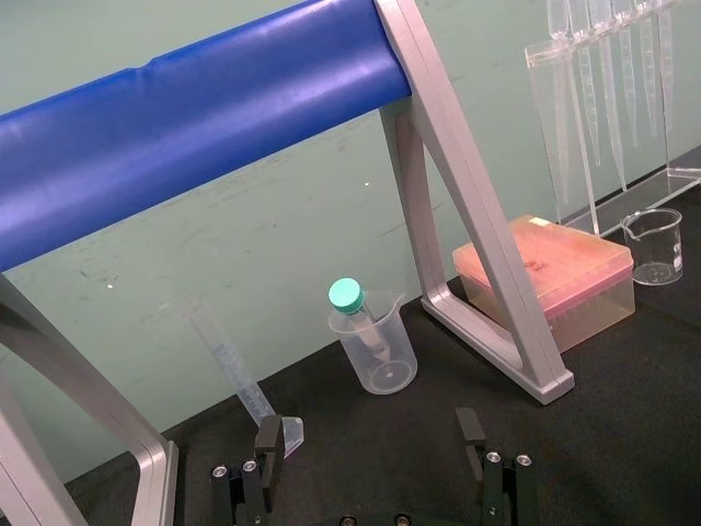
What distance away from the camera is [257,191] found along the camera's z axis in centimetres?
64.2

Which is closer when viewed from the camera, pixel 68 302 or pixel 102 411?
pixel 102 411

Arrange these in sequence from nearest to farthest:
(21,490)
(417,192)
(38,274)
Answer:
(21,490), (417,192), (38,274)

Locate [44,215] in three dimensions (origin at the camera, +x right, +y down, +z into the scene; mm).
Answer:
(-169, -26, 234)

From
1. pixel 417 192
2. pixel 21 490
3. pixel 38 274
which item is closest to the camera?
pixel 21 490

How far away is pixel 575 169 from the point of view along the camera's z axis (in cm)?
30.1

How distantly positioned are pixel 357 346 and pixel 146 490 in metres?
0.211

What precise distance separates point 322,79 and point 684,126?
0.882 metres

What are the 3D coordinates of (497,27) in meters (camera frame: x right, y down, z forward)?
(0.220, -0.361, 0.660)

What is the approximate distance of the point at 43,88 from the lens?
54.0 cm

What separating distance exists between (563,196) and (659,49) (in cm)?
12.1

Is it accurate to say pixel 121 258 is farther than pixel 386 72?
Yes

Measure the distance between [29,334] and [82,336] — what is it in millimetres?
422

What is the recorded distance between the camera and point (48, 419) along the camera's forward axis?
0.680 meters

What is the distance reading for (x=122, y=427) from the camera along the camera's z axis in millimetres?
354

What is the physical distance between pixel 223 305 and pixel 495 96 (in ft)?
1.806

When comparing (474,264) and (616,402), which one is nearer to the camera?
(616,402)

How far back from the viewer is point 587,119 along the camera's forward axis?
29.8 cm

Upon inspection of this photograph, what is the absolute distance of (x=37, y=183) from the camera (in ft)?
0.765

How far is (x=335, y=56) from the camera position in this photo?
251 millimetres

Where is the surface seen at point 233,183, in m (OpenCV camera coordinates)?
(-0.175, -0.116, 0.631)

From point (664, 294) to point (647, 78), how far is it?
0.519 ft

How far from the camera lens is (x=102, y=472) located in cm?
41.3
